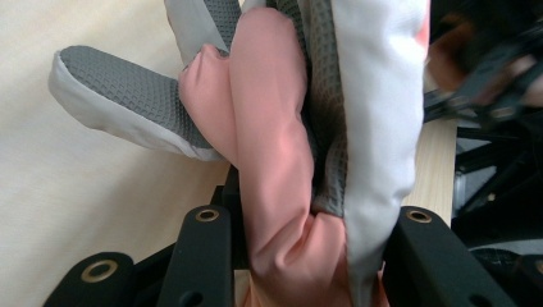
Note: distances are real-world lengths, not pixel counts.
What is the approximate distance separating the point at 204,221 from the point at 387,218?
0.046 meters

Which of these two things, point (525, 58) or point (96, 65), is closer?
point (96, 65)

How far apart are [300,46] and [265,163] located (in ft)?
0.101

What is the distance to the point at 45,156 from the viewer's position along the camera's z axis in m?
0.132

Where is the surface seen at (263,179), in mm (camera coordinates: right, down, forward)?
(-2, 6, 69)

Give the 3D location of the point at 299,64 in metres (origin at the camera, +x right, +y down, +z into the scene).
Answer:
(0.007, -0.022, 0.069)

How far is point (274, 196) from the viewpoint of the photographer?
0.224 ft

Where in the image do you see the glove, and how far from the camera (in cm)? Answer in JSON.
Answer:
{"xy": [288, 159], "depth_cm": 6.8}

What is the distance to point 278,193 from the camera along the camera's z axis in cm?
6.8

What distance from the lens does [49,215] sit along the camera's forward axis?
12.5cm

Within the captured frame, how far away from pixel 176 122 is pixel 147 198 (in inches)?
3.03

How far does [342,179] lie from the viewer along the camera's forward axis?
69 mm

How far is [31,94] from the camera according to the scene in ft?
0.456

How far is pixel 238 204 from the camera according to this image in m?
0.079

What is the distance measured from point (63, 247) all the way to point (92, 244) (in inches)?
0.44

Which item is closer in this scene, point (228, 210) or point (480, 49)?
point (228, 210)

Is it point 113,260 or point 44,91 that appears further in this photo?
point 44,91

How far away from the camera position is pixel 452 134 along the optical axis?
293 mm
